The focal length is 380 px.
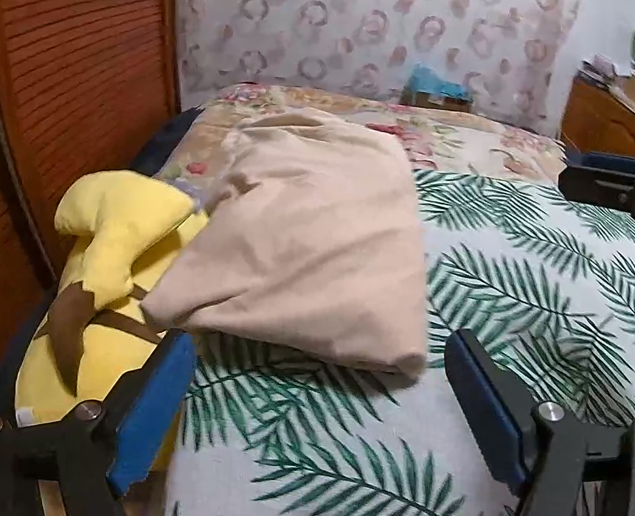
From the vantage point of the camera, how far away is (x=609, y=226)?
356 millimetres

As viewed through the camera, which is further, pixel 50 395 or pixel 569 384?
pixel 50 395

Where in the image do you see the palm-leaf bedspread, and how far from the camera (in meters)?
[542,317], 0.251 meters

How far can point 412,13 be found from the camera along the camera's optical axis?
1.622 m

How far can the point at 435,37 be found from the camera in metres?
1.691

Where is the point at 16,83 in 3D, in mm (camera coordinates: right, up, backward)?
(-506, 282, -424)

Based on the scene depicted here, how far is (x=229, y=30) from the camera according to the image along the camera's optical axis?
5.699ft

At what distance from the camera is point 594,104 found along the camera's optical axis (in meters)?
1.540

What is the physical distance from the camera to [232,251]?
224 mm

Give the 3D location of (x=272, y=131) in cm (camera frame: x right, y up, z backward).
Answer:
(-4.3, 12.1, -34.6)

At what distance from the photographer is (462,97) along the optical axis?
1.728 m

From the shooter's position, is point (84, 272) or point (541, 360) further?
point (84, 272)

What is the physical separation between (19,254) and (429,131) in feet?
3.968

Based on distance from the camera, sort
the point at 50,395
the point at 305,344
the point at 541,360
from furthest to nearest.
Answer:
1. the point at 50,395
2. the point at 541,360
3. the point at 305,344

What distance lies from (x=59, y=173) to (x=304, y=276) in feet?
2.160

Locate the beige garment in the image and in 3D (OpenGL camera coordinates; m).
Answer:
(305, 250), at (-0.007, 0.004, -0.222)

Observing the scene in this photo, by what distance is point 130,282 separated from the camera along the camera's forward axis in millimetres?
338

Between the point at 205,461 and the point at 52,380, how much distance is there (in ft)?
0.634

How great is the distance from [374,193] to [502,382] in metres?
0.205
